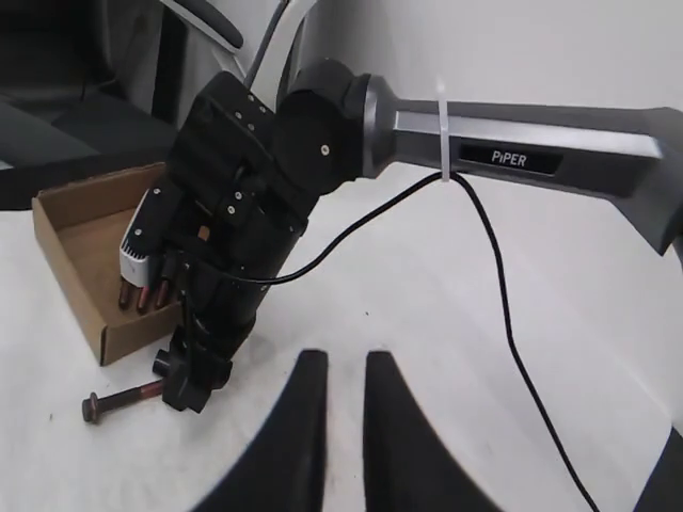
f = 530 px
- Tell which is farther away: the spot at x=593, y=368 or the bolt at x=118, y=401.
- the spot at x=593, y=368
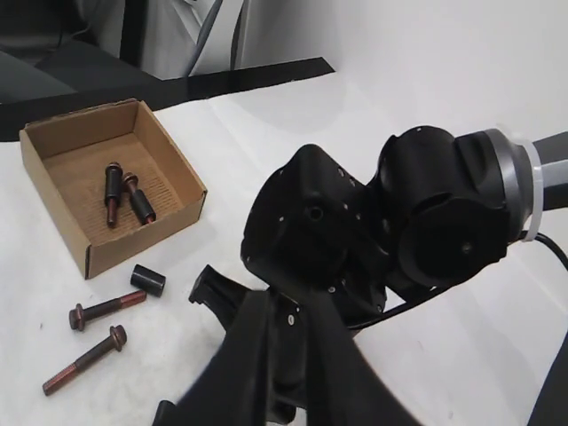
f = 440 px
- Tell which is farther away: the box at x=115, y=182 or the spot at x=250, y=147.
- the spot at x=250, y=147
